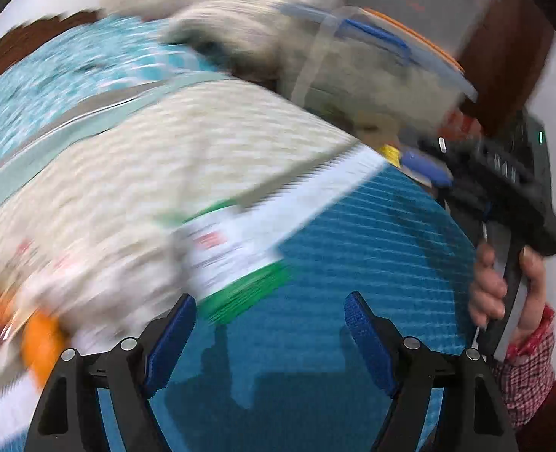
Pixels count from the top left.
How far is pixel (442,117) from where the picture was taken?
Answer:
38.0cm
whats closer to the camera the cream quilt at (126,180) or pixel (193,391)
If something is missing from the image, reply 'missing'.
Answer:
pixel (193,391)
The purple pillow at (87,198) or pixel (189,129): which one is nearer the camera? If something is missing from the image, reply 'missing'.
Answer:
missing
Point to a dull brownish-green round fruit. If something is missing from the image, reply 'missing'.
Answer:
missing
